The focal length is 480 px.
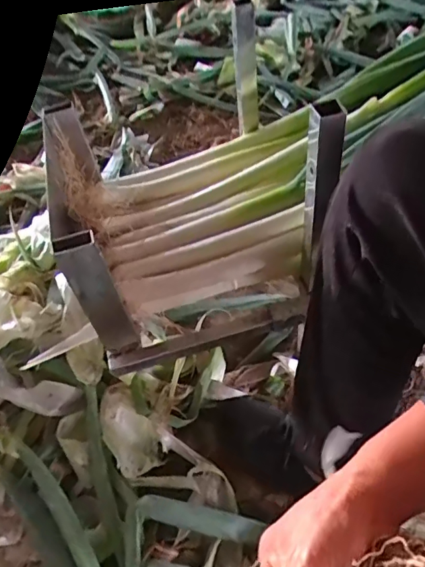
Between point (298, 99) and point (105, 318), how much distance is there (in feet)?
3.639

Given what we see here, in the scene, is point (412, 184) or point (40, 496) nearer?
point (412, 184)

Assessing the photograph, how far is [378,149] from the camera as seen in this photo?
1.238 ft

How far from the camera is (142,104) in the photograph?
1.438m

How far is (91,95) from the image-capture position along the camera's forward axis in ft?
5.096

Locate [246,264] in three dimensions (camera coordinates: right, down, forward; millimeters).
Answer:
(42, -24, 595)

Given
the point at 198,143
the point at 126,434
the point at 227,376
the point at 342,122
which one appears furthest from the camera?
the point at 198,143

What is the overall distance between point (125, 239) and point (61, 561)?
385 millimetres

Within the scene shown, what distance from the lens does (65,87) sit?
160.0cm

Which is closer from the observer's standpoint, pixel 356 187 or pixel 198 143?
pixel 356 187

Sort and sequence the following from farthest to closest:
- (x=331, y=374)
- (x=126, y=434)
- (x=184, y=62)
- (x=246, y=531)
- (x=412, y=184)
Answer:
1. (x=184, y=62)
2. (x=126, y=434)
3. (x=246, y=531)
4. (x=331, y=374)
5. (x=412, y=184)

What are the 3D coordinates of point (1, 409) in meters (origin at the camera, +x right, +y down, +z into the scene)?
(-0.301, 0.181, 0.684)

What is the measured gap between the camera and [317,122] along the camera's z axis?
0.426 m

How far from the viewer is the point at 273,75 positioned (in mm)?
1486

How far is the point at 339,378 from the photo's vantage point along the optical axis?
1.579 ft

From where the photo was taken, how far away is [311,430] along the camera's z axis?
1.660ft

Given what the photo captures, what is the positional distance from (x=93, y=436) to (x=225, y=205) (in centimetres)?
35.4

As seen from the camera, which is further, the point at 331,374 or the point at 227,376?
the point at 227,376

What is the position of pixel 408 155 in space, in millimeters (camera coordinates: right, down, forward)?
(152, -99, 372)

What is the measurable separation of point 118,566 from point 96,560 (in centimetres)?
2.7

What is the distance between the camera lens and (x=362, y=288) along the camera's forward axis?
1.374 feet

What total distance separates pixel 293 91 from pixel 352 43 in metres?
0.455

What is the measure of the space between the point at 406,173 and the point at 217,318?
19.53 inches
